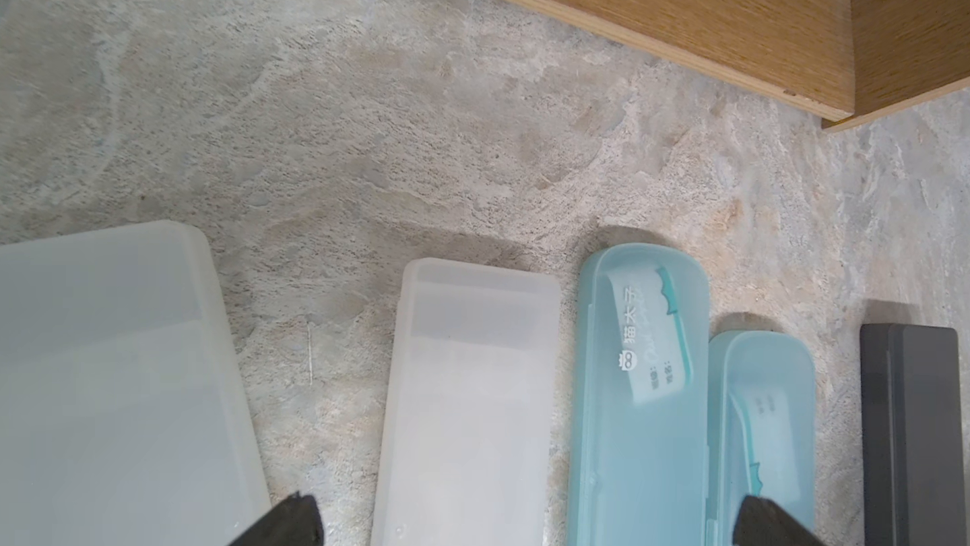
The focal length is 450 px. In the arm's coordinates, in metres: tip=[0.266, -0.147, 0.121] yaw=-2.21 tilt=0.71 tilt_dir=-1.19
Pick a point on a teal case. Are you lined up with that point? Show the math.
Teal case: at (662, 475)
Where the gripper would land if lowered vertically: (432, 417)
Gap right in the image ≈ 0.114 m
Gap up in the image ≈ -0.036 m
Image right, in the arm's axes = (cos(yaw), sin(yaw)) = (cos(-2.21), sin(-2.21)) = (-0.597, -0.803)
Image up, in the arm's axes = (-sin(yaw), cos(yaw)) = (0.803, -0.597)
Move = gap right * image right + gap up * image up = 0.114 * (-0.597, -0.803) + (-0.036) * (0.803, -0.597) = (-0.097, -0.070) m
New position = tip + move = (0.266, -0.147) + (-0.097, -0.070) = (0.169, -0.217) m
Length of the move = sqrt((-0.097)^2 + (-0.070)^2) = 0.120 m
Lined up (within 0.02 m)? 0.120 >= 0.02, so no
